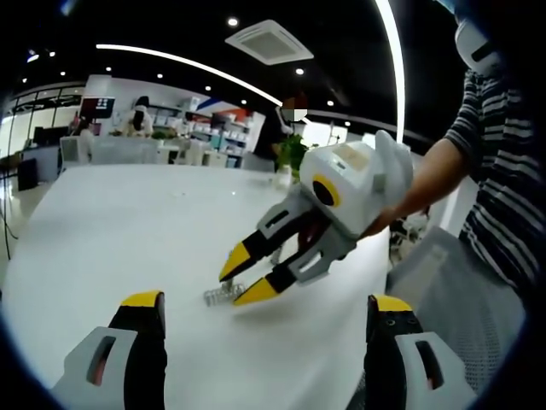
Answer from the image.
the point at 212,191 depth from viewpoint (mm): 650
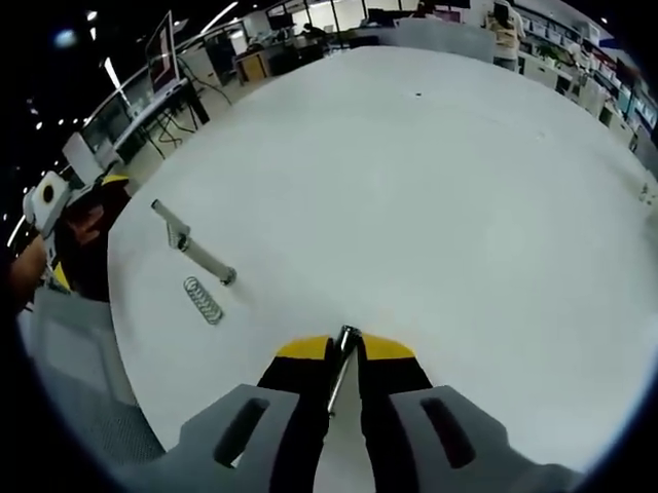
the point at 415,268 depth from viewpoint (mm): 141
